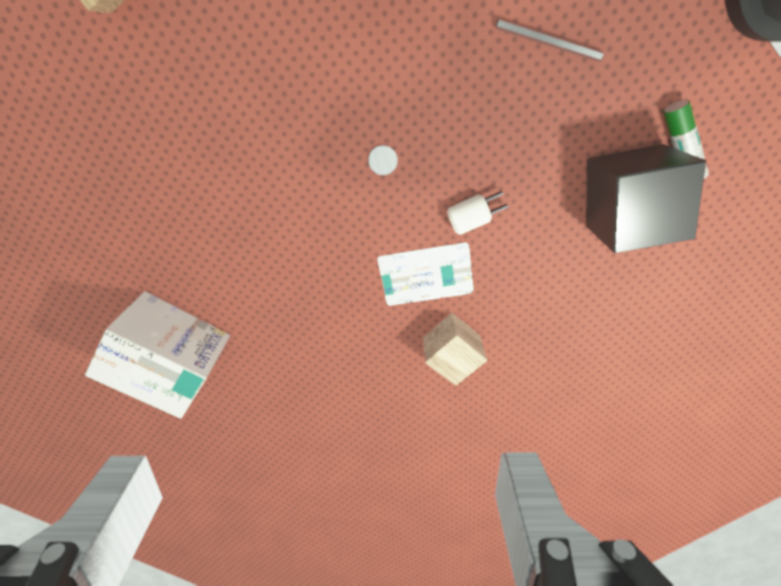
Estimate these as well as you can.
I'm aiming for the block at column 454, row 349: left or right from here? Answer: Right for the block at column 454, row 349.
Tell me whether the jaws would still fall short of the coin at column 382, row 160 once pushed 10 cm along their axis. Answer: Yes
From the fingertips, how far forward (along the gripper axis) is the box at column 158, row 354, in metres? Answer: 0.231 m ahead.
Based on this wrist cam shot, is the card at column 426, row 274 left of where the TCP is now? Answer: No
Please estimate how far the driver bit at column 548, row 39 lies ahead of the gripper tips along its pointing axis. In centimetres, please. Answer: 29.4 cm forward.
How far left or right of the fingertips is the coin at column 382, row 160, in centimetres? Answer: 1.2 cm right to line up with the coin at column 382, row 160.
